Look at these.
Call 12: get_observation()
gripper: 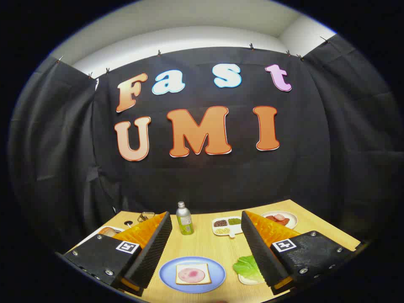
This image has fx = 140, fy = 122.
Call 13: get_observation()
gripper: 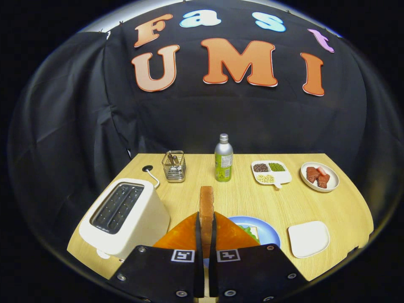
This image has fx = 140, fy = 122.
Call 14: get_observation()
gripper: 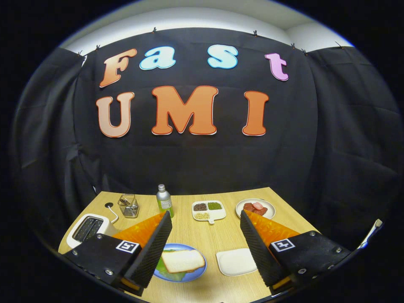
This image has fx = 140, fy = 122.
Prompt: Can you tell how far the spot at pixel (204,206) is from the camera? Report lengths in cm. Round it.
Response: 64 cm

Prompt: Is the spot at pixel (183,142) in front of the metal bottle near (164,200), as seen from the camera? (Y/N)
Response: N

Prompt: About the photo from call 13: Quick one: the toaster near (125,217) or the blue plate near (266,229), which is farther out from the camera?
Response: the blue plate

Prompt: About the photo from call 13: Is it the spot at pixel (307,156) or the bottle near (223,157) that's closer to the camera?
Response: the bottle near (223,157)

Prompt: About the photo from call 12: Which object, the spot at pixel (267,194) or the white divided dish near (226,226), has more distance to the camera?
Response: the spot at pixel (267,194)

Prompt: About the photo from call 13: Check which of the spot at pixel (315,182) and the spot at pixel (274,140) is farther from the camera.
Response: the spot at pixel (274,140)

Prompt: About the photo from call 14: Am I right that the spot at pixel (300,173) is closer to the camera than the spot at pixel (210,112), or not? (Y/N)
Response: N

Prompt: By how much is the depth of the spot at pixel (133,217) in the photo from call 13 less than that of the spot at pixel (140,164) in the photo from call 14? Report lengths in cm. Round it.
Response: 61 cm

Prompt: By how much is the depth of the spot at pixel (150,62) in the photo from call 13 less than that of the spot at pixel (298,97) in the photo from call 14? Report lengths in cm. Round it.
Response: 14 cm

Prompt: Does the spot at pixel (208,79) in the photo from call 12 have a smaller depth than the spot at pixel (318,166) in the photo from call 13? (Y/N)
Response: N

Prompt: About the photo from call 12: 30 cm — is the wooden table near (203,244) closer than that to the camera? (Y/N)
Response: N

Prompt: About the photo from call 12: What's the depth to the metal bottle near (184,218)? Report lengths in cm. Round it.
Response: 51 cm

